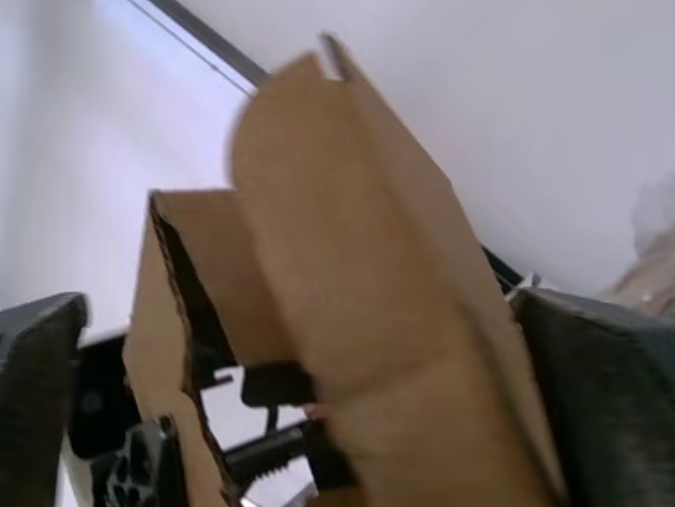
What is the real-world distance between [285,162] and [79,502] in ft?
0.660

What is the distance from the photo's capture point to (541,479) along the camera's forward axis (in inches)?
3.10

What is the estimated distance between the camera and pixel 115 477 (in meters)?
0.213

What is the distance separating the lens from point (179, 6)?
3.458ft

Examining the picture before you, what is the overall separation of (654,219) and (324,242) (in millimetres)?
762

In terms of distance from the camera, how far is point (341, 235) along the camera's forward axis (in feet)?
0.271

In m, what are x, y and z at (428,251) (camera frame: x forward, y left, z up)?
(0.080, -0.010, 0.000)

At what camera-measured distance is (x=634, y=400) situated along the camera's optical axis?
0.075 meters

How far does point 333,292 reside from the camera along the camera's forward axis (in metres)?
0.083

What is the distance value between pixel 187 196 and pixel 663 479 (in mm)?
91

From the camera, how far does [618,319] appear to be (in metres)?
0.081

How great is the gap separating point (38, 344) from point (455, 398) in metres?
0.048

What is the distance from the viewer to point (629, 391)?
2.96 inches

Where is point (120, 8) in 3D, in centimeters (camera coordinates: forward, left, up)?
(108.9, 34.3, 38.8)

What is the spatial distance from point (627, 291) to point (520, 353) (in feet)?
2.285

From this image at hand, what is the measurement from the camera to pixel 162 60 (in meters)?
1.099

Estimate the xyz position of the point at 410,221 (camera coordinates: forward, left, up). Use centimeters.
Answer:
(8.0, -0.8, 0.4)
